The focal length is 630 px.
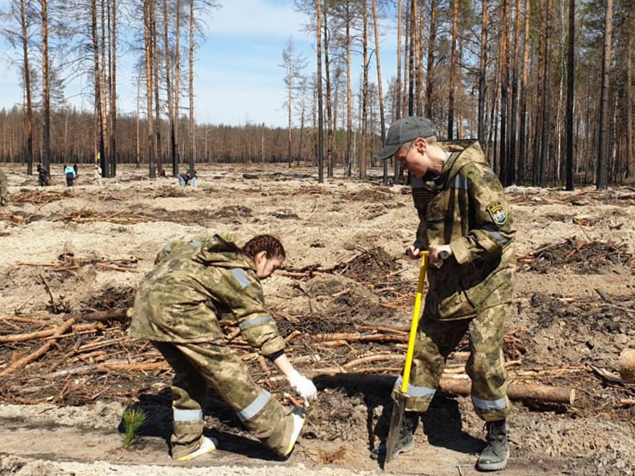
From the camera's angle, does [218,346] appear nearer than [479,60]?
Yes

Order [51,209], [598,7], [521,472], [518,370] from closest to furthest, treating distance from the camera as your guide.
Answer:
[521,472]
[518,370]
[51,209]
[598,7]

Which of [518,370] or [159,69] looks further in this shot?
[159,69]

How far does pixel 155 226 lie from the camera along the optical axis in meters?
14.8

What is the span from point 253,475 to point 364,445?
880 mm

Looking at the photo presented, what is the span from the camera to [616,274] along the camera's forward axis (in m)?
8.96

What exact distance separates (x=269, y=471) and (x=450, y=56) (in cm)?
3016

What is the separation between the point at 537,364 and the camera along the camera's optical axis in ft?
18.6

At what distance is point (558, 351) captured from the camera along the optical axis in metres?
5.95

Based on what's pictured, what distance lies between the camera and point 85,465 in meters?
4.15

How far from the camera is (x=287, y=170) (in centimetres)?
6198

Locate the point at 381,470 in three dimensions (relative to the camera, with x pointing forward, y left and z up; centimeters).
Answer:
(407, -42, -151)

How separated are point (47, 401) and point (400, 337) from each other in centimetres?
320

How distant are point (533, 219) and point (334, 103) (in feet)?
121

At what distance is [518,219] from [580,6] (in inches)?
1325

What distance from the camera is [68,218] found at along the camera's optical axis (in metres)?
16.0

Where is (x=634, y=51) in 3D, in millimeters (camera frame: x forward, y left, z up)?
(33797, -17526, 10294)

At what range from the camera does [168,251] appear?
428cm

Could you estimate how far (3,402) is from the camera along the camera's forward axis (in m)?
5.42

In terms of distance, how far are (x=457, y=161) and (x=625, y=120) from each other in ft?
160

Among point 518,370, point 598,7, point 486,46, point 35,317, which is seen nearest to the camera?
point 518,370

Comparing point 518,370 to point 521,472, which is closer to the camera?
point 521,472

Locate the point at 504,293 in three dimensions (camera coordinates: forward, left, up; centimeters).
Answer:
(393, -119, -35)
